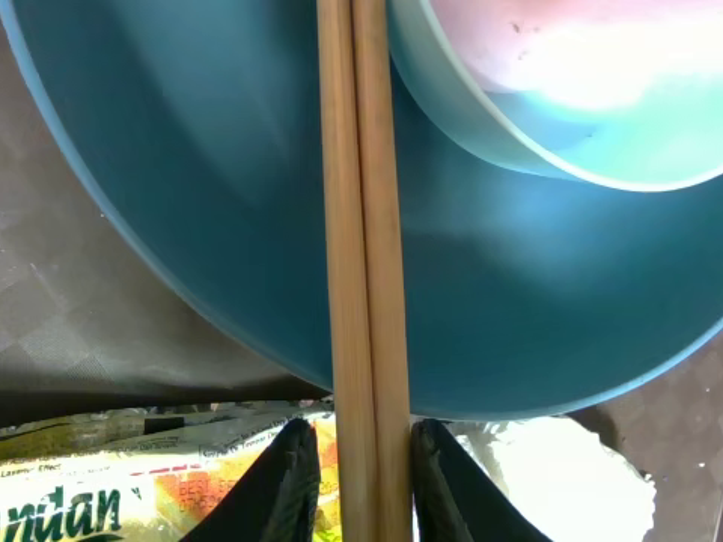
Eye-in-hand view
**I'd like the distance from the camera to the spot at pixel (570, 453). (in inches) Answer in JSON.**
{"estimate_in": 5.6}

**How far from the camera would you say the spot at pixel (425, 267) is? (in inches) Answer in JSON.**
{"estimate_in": 5.6}

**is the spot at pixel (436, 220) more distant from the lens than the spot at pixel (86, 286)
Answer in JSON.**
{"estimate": true}

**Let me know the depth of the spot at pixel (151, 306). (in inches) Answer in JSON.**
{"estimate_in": 5.1}

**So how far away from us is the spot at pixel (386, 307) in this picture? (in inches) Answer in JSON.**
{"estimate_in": 3.5}

